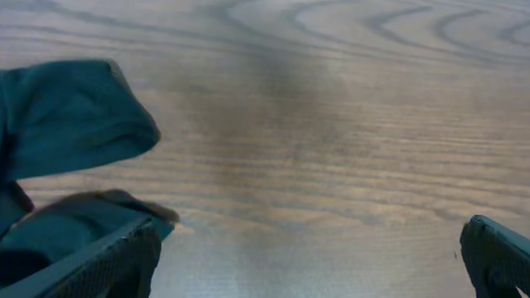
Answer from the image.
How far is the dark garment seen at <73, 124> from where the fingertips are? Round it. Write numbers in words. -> eleven inches
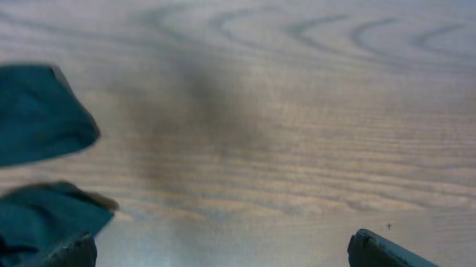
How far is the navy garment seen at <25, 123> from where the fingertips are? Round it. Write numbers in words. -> ten inches
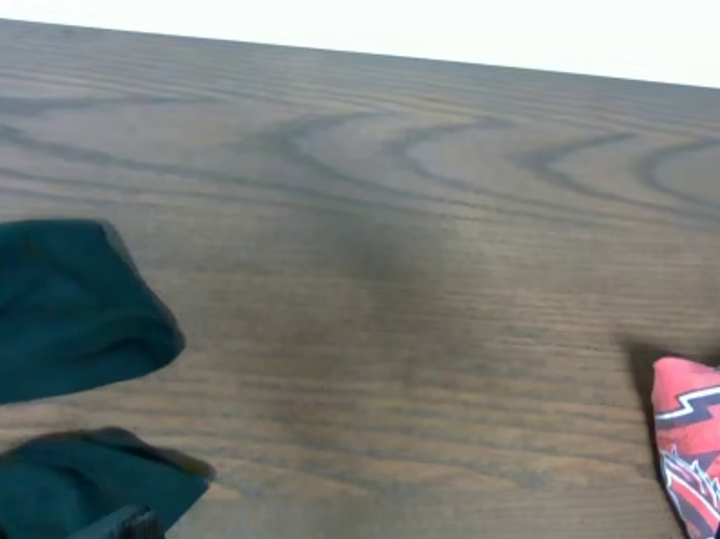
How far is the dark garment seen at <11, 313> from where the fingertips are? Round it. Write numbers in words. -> thirteen inches
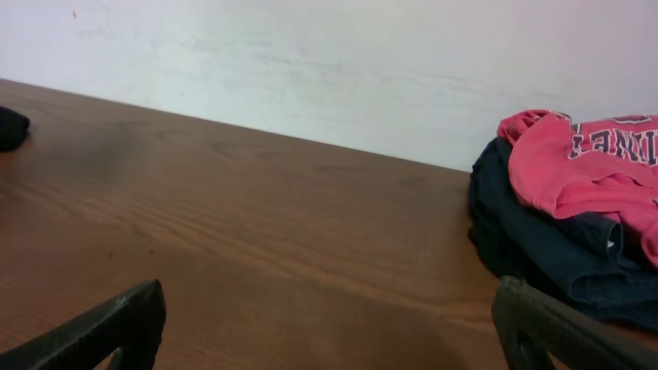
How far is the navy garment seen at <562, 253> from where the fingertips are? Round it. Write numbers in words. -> twelve inches
